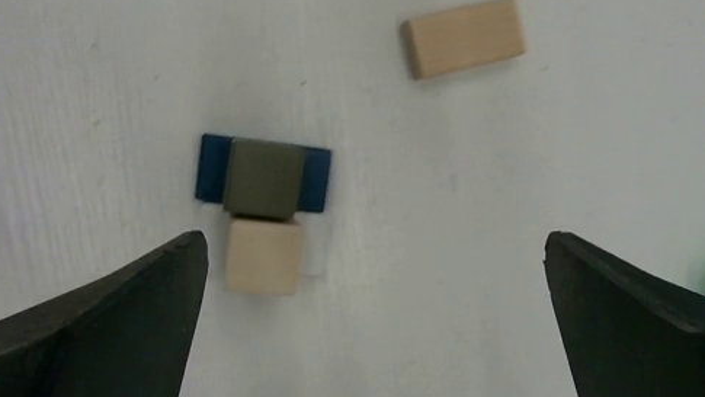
(1) Jaw opening for the tan block at (478, 34)? [inches]
Solution: 1.1
(2) From the camera, how far is the dark blue block at (217, 147)? [inches]
Solution: 9.8
